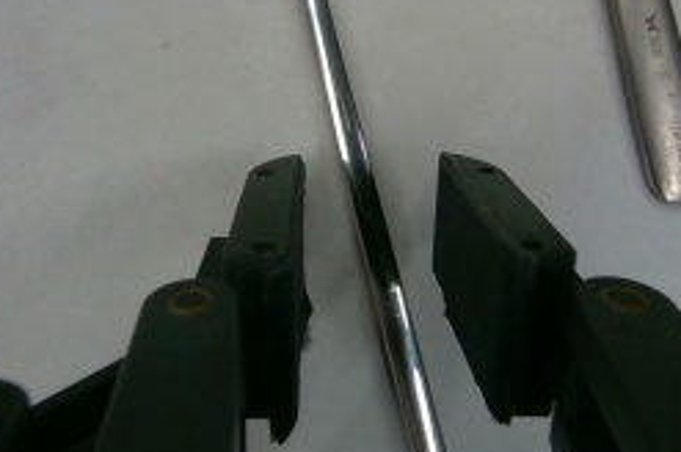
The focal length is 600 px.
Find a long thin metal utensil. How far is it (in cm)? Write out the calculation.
Position in the image: (657, 81)
Opposite edges: (612, 22), (671, 8)
Size in pixels = √((671 - 612)² + (22 - 8)²) = 61 px
Physical size ≈ 1.2 cm
Distance from the camera = focal length × physical size / size in pixels = 600 × 1.2 / 61 = 11.8 cm
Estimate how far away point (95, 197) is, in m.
0.115
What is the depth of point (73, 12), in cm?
11.4
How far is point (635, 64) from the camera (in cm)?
12.0
